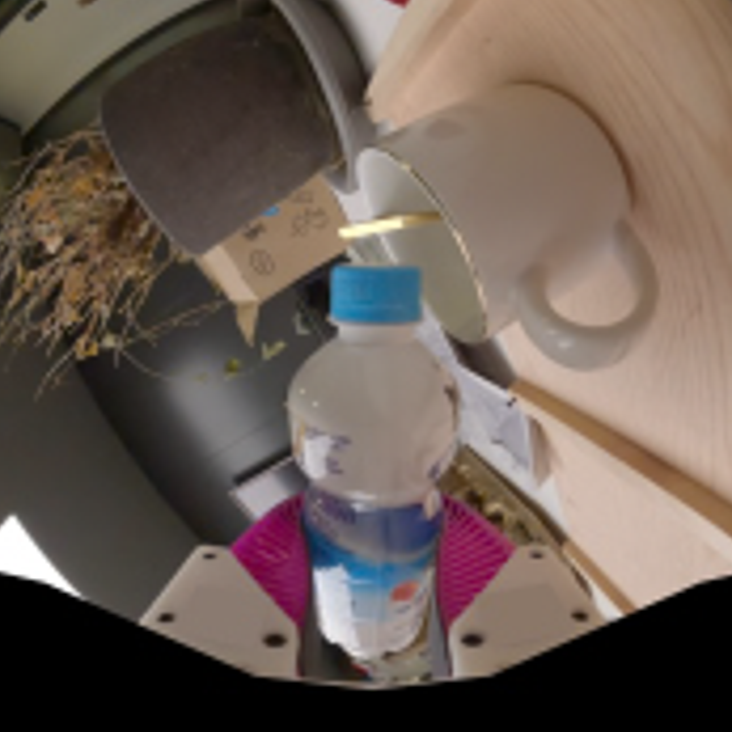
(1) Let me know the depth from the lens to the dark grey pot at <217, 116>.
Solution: 21.0 cm
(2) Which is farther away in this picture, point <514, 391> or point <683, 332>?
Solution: Point <514, 391>
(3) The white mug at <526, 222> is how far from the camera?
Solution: 9.1 cm
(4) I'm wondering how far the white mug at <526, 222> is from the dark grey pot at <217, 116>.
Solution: 24.3 cm
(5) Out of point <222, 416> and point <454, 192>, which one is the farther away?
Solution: Point <222, 416>
